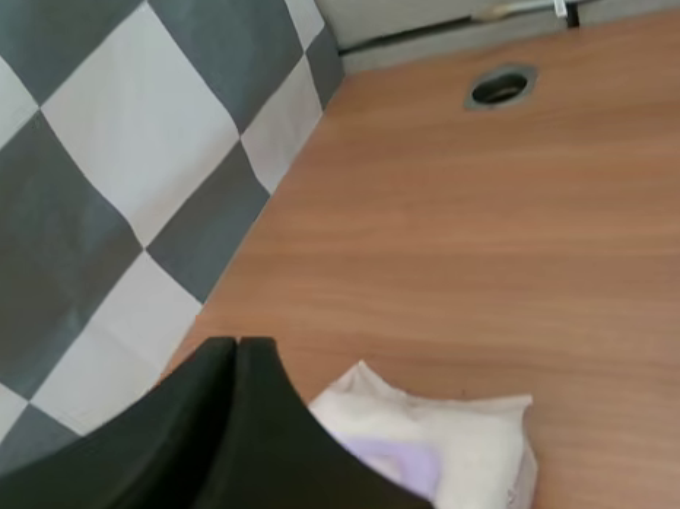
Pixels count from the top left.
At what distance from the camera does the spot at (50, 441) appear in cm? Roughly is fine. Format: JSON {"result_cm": 41}
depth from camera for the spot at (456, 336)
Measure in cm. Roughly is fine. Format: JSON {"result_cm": 42}
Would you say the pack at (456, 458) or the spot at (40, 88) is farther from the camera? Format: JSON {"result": "spot at (40, 88)"}
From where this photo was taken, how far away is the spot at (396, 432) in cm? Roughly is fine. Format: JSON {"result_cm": 30}
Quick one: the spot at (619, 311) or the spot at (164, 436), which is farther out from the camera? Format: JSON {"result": "spot at (619, 311)"}
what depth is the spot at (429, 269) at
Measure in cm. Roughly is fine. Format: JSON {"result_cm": 47}
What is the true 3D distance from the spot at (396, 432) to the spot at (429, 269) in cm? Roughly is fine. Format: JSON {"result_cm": 20}
